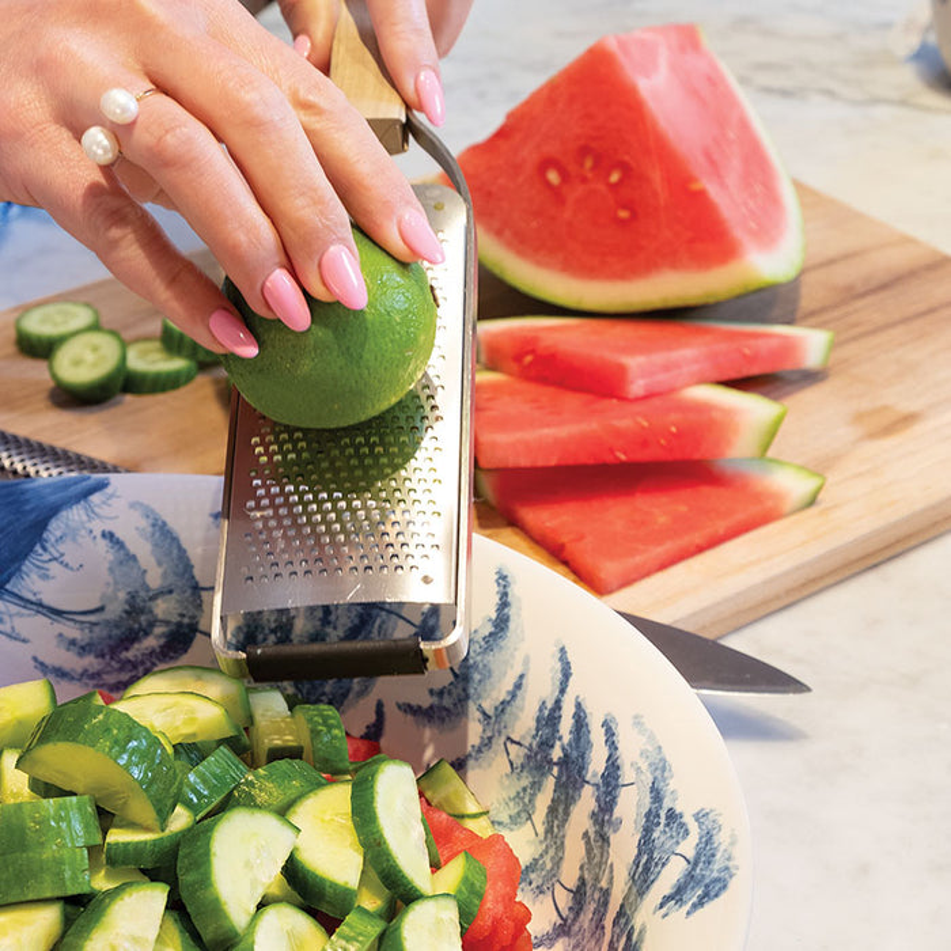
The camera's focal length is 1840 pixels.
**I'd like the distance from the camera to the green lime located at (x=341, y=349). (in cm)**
50.9

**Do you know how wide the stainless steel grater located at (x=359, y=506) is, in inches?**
3.0

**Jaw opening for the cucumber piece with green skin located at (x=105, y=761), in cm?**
2.3

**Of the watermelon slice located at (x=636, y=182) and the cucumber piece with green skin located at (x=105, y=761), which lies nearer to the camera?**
cucumber piece with green skin

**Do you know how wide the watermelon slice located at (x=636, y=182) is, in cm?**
14.3

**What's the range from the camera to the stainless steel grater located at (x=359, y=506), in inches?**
21.5

